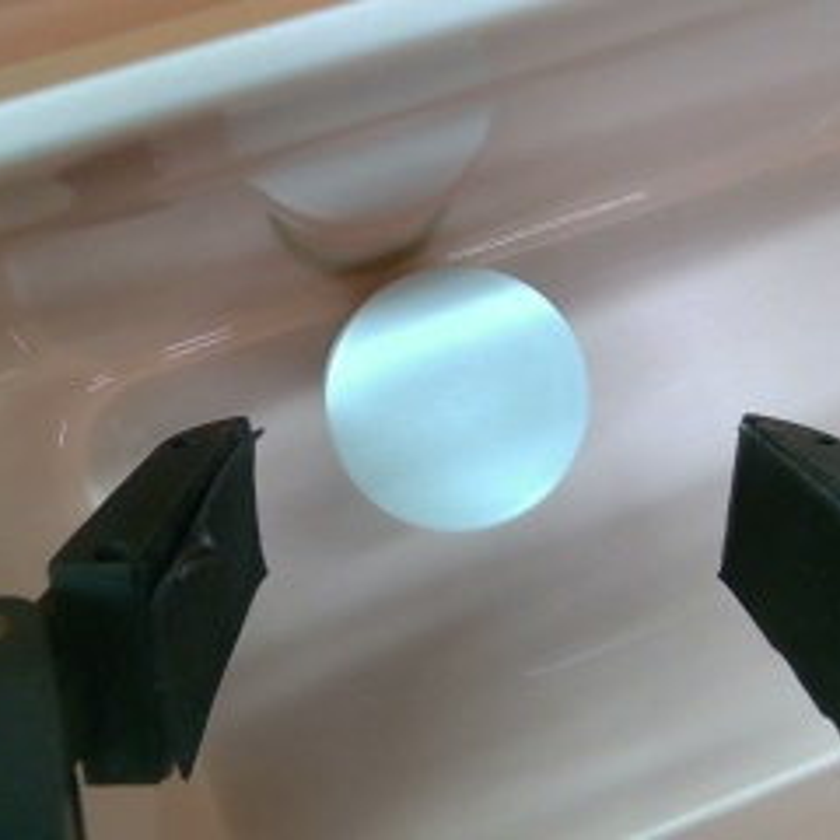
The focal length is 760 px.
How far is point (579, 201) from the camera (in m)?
0.166
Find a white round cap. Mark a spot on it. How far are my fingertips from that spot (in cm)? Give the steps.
Where the fingertips would meet: at (485, 470), depth ≈ 11.4 cm
White round cap: at (460, 393), depth ≈ 11.3 cm
Forward = object depth − fingertip depth = 11.3 − 11.4 = -0.1 cm
Right of the fingertips ≈ -0.4 cm
Down from the fingertips ≈ -1.1 cm
Distance = √(forward² + right² + down²) = √((-0.1)² + (-0.4)² + (-1.1)²) = 1.2 cm
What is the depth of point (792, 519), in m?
0.086
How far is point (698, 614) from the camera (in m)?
0.180
